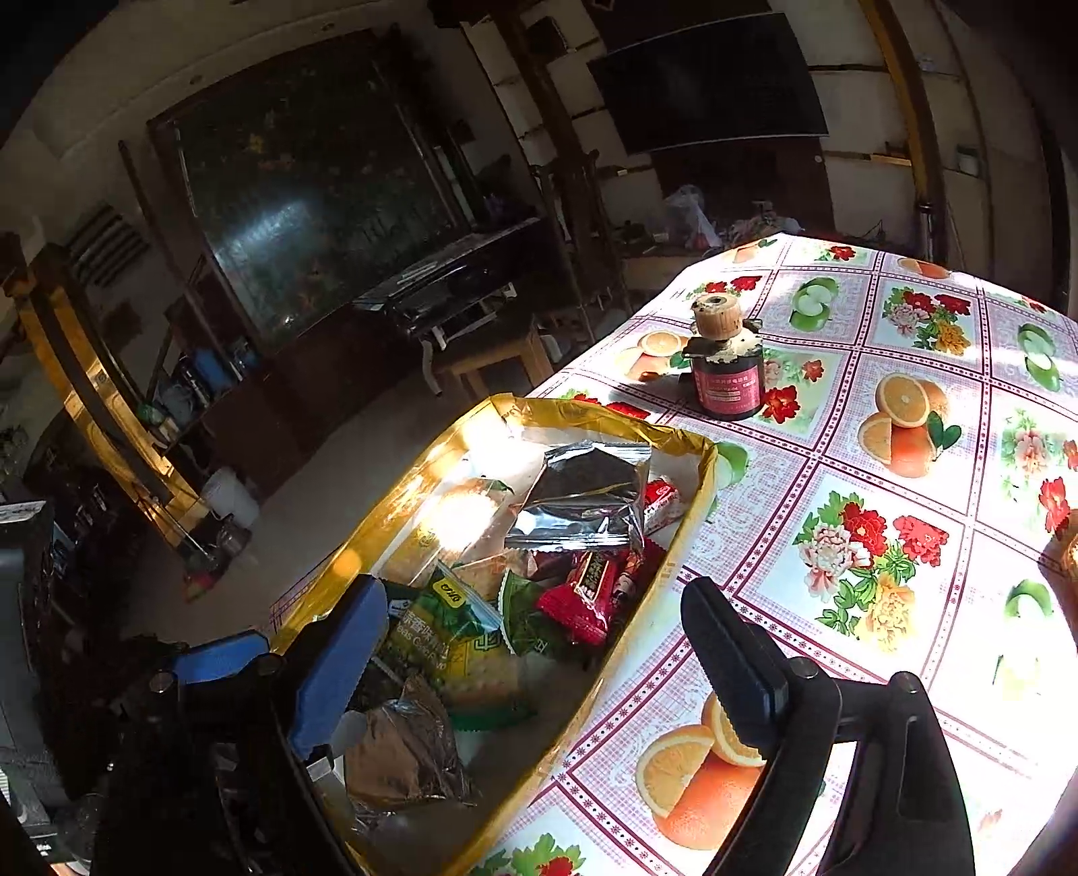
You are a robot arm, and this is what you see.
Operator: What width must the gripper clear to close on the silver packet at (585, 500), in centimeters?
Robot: roughly 6.0 centimeters
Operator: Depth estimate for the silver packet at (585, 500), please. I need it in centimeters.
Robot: roughly 20.8 centimeters
